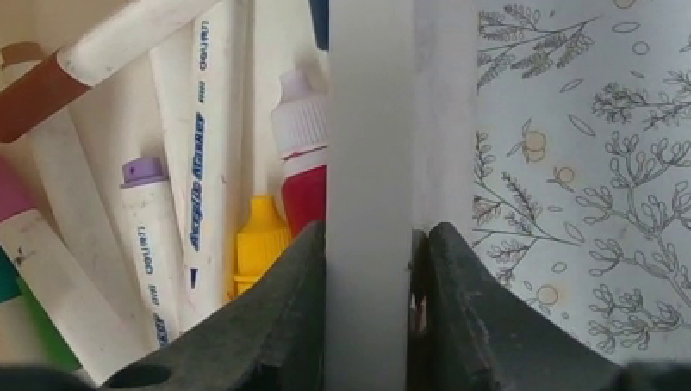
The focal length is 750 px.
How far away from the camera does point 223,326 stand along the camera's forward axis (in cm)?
9.4

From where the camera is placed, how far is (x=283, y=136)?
18.1cm

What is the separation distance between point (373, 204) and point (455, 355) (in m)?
0.03

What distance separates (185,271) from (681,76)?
230 mm

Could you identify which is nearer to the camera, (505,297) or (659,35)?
(505,297)

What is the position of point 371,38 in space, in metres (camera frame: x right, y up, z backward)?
(0.004, 0.025, -0.118)

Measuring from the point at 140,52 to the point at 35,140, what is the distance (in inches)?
1.48

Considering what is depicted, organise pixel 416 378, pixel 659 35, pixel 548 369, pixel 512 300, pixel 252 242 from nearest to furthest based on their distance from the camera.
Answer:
1. pixel 548 369
2. pixel 512 300
3. pixel 416 378
4. pixel 252 242
5. pixel 659 35

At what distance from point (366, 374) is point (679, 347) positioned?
0.25m

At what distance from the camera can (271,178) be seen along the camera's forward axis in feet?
0.62

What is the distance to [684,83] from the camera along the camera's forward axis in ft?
1.02

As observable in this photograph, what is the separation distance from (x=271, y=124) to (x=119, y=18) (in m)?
0.04

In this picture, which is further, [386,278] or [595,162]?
[595,162]

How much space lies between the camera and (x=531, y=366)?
7.8 cm

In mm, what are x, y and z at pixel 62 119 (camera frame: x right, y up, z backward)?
(-73, 20, -197)

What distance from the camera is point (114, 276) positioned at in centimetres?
19.3

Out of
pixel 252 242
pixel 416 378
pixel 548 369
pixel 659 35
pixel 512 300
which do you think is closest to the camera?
pixel 548 369

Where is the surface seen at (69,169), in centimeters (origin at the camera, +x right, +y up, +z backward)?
(-7.1, 0.7, -19.5)

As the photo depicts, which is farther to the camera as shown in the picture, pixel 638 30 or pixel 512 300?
pixel 638 30

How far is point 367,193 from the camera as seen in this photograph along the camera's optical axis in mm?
119

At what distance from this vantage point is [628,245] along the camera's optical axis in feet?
1.06

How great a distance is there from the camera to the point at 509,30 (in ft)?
1.09
